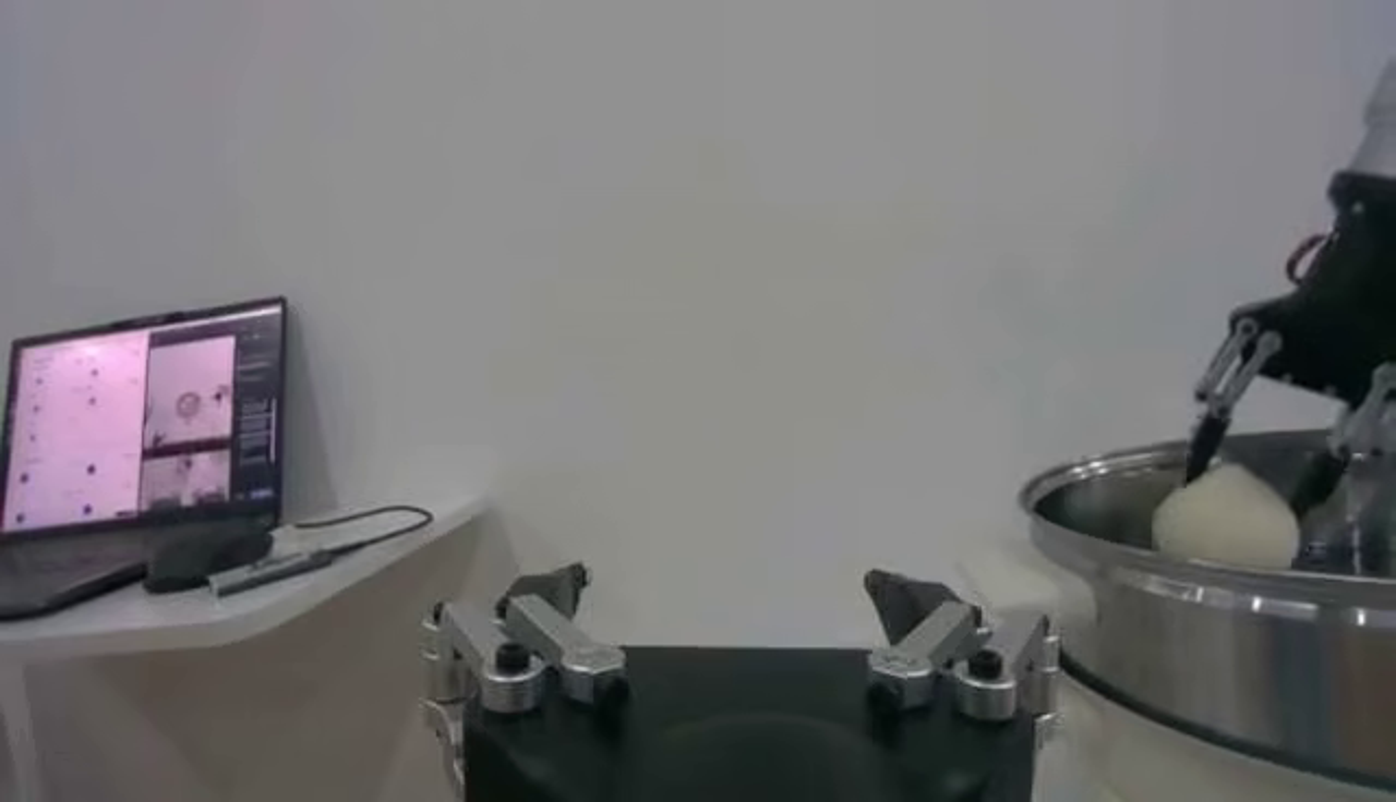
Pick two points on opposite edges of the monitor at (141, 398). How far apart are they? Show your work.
Physical size ≈ 23.9 cm
Opposite edges: (138, 321), (147, 519)
Apparent size = √((147 − 138)² + (519 − 321)²) = 198 px
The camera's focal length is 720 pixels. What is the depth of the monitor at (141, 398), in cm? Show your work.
Depth = focal length × physical size / apparent size = 720 × 23.9 / 198 = 86.9 cm
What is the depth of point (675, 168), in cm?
74.3
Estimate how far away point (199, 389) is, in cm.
82.1
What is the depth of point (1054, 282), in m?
0.676
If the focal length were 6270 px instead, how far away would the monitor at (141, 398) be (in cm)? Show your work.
Depth = focal length × physical size / apparent size = 6270 × 23.9 / 198 = 756.8 cm
